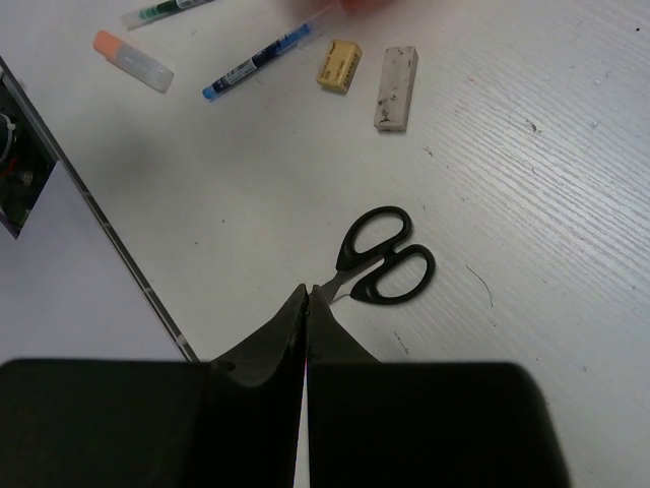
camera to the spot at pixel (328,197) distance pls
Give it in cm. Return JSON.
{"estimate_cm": 29.3}
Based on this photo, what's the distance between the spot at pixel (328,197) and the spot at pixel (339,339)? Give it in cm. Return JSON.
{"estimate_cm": 20.7}
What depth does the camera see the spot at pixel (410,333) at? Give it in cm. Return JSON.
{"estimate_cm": 25.7}
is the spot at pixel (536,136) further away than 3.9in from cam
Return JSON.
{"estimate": true}
